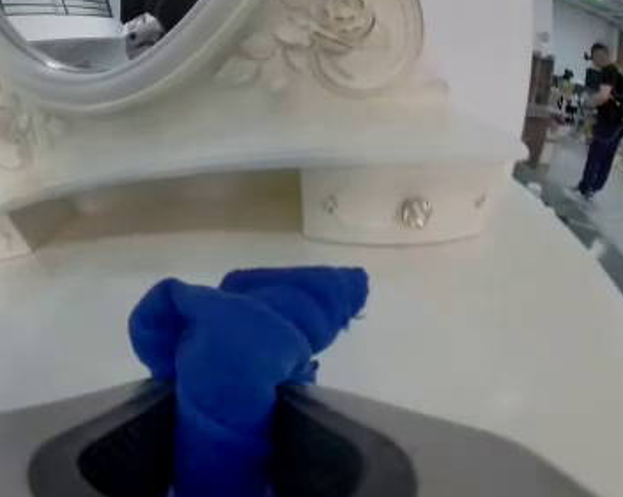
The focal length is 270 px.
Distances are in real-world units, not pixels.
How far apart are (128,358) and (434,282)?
0.772 ft

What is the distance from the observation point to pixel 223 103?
0.26 m

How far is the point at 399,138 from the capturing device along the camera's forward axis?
0.29 m

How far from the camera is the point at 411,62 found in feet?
0.81

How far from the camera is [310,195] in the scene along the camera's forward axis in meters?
0.22

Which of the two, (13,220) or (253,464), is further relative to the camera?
(13,220)

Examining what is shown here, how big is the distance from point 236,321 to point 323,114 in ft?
0.85

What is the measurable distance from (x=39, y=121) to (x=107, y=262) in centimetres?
25.8

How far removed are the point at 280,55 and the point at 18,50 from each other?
1.207 feet

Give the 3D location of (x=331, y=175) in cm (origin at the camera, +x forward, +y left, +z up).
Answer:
(20.6, -1.7, 5.5)

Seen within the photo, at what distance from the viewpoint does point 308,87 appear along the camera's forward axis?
10.32 inches

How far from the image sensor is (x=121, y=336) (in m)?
0.16

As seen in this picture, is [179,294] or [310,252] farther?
[310,252]

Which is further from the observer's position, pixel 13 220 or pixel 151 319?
pixel 13 220

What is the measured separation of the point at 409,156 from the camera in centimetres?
17.9

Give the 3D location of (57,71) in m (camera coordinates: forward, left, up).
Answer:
(0.201, 0.305, 0.238)

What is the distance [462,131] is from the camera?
290 mm
